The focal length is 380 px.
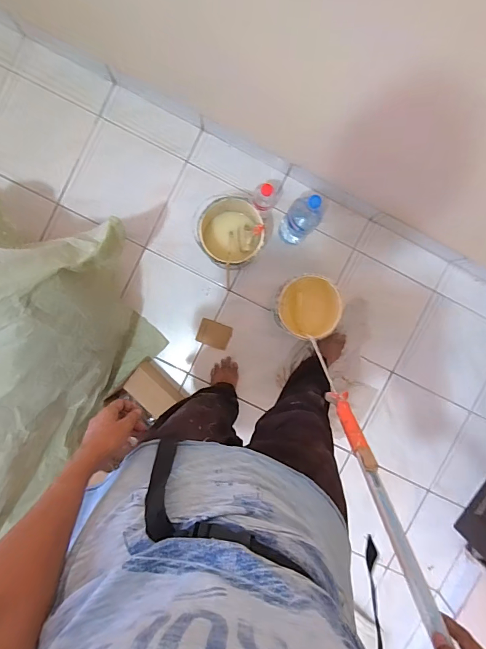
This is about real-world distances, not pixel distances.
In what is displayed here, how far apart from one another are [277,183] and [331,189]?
7.22 inches

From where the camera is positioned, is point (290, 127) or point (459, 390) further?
point (459, 390)

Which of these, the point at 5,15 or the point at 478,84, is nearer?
the point at 478,84

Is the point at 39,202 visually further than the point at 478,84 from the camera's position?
Yes

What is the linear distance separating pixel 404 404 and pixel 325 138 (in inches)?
37.69

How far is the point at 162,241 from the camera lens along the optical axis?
129.8 centimetres

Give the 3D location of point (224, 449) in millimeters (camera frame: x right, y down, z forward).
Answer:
(-28, 190, 581)

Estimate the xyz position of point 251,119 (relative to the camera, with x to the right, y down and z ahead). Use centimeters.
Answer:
(2.7, -66.3, 123.1)

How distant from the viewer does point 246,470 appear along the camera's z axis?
1.693 ft

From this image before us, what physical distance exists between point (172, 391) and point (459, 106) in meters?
1.246

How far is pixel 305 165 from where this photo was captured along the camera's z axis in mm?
1260

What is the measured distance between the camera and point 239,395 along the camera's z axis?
4.268 feet

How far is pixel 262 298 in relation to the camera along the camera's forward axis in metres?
1.316

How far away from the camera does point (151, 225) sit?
4.268 ft

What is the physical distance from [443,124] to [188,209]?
828 mm

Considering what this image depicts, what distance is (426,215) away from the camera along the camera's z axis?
1289 mm

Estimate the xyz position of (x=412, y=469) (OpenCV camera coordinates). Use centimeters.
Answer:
(63.1, 53.9, 141.9)

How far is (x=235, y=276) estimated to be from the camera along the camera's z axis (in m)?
1.302

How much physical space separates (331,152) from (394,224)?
329mm

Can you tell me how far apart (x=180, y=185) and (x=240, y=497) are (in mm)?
1113

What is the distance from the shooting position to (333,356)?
4.283 ft
